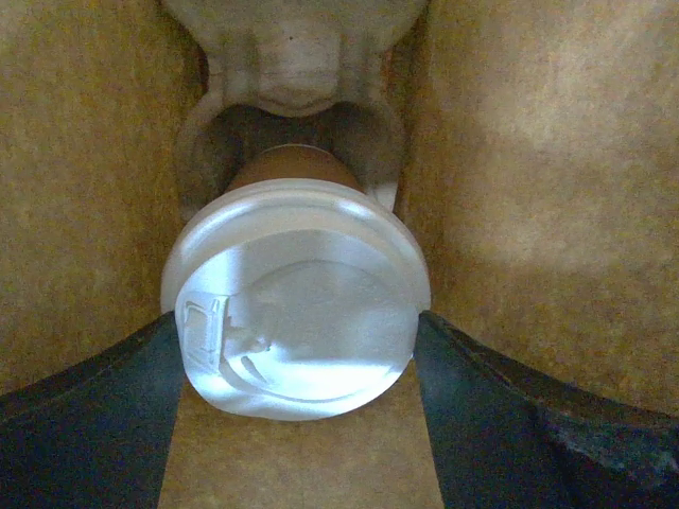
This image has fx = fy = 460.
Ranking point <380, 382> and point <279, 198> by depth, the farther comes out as point <380, 382>.
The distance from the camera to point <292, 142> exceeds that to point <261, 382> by 71 millimetres.
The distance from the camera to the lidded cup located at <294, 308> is 132 millimetres.
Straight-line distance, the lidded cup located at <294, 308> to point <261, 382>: 29 millimetres.
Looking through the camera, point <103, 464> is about 82 millimetres away.
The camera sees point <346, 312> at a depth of 135 millimetres.
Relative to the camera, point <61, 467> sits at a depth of 67 millimetres.
